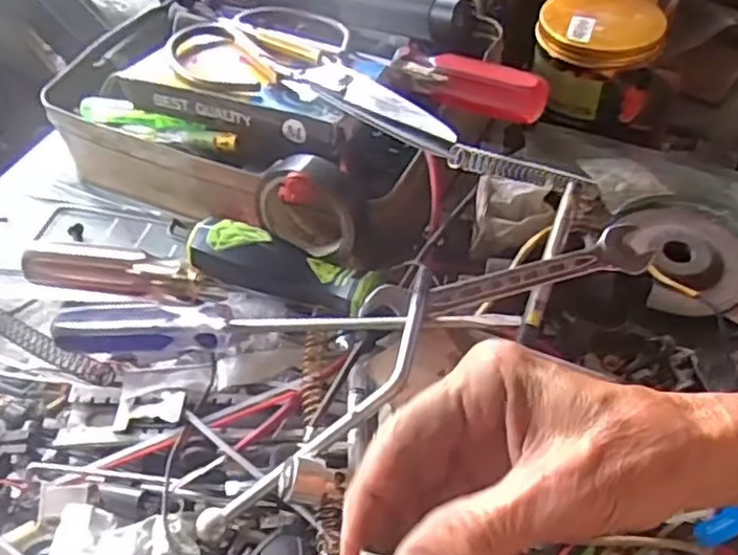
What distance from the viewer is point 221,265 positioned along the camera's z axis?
0.369 m

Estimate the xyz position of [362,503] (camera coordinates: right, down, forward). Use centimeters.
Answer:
(-0.2, 7.3, 22.4)

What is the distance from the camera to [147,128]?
436 mm

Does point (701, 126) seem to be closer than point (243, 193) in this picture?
No

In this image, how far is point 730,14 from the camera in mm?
771

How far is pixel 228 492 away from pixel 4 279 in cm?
20.6

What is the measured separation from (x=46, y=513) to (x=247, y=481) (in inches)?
3.66

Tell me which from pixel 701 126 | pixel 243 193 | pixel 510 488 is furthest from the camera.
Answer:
pixel 701 126

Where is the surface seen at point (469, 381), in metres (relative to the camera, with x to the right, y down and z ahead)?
(0.034, 0.035, 0.233)

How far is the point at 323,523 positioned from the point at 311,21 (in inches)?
13.06

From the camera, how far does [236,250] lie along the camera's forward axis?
0.368m

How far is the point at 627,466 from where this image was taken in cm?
21.4

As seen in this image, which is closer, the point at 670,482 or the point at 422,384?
the point at 670,482

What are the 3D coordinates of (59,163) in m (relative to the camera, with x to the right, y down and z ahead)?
(-0.213, -0.077, 0.506)

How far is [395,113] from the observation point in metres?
0.369

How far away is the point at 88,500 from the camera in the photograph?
0.328 meters

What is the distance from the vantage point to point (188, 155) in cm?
41.1

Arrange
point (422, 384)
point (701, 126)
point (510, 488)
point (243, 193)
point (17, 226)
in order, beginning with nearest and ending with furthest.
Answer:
1. point (510, 488)
2. point (422, 384)
3. point (243, 193)
4. point (17, 226)
5. point (701, 126)

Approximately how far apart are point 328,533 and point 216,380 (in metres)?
0.102

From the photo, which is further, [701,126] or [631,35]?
[701,126]

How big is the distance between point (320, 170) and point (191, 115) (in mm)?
103

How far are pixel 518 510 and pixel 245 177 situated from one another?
0.257 metres

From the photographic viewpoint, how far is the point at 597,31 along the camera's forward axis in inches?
18.65
